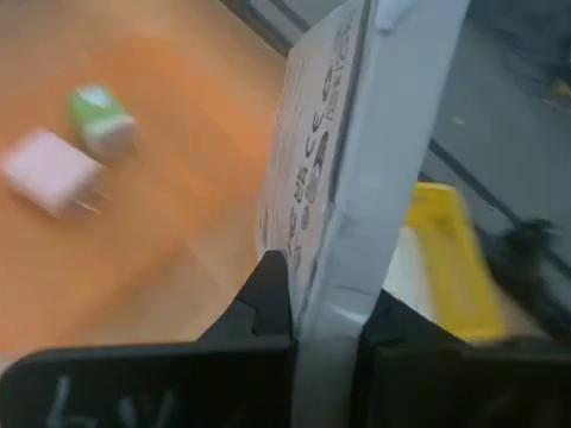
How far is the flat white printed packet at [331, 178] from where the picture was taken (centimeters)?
approx. 6.6cm
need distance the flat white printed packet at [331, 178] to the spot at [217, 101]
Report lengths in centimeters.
approx. 28.8cm
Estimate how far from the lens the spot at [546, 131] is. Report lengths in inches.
approx. 88.0in
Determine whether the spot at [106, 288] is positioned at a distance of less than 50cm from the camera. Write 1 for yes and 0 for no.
1
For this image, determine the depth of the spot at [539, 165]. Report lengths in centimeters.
approx. 205.1cm
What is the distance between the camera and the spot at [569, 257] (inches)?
approx. 70.3in
